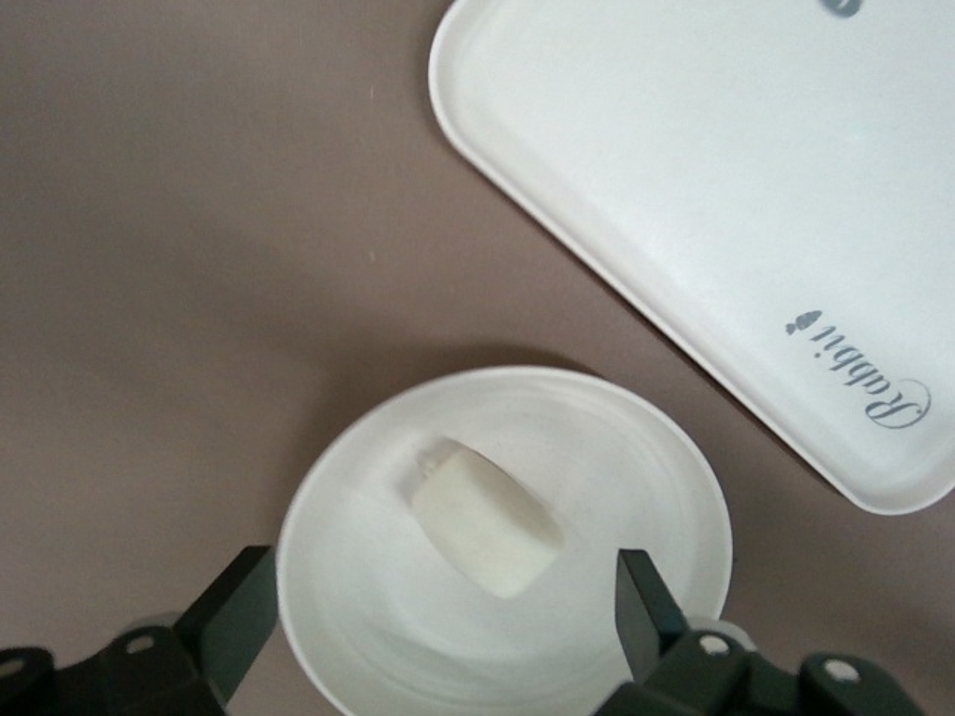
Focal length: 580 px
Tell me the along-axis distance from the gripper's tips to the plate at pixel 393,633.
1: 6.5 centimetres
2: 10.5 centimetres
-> 2
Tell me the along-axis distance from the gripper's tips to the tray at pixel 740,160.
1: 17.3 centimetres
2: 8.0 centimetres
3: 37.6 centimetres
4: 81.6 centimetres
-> 2
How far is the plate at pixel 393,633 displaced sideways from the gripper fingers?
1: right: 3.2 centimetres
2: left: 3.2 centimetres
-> 2
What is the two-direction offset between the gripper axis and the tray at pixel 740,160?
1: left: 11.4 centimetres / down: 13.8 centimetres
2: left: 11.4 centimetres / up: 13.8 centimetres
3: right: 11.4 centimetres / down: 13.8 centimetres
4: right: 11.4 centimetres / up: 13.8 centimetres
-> 4
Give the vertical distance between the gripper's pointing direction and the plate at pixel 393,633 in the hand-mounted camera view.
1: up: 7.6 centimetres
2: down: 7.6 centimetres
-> 2
